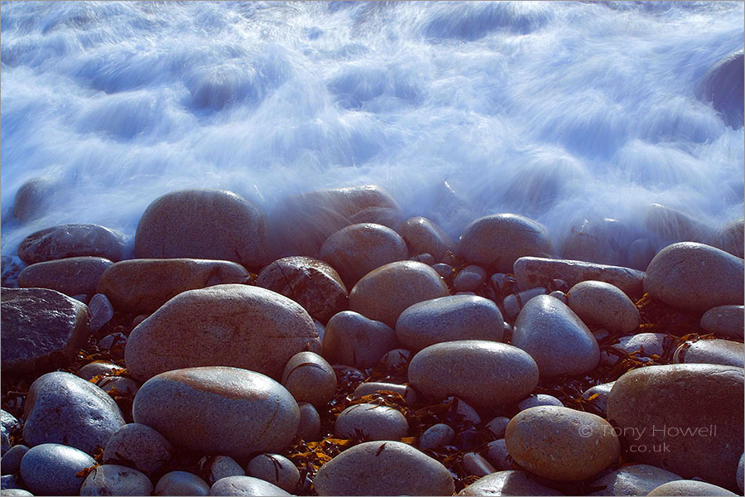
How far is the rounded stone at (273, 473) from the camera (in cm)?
254.1
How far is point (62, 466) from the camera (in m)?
2.457
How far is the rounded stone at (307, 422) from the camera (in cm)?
290.8
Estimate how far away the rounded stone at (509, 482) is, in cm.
242.6
